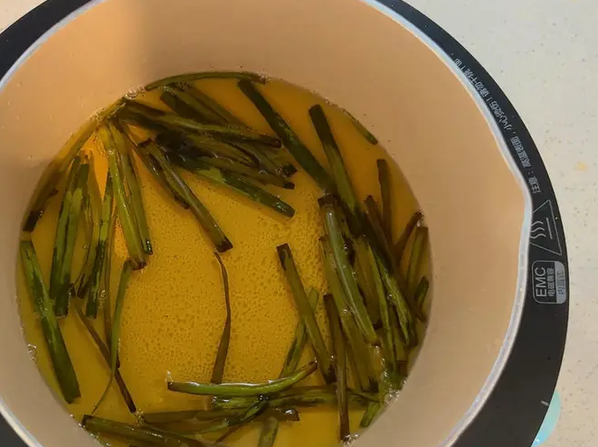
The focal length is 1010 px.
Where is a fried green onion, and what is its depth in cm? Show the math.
Pixel: (49, 325)
Opposite edges: (23, 240), (72, 401)
Span in the image = √((72 − 23)² + (401 − 240)²) = 168 px
True span ≈ 6.1 cm
Depth = focal length × true span / span in the image = 1010 × 6.1 / 168 = 36.7 cm
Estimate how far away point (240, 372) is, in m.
0.381
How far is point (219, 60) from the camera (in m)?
0.377
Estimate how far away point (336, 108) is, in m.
0.386
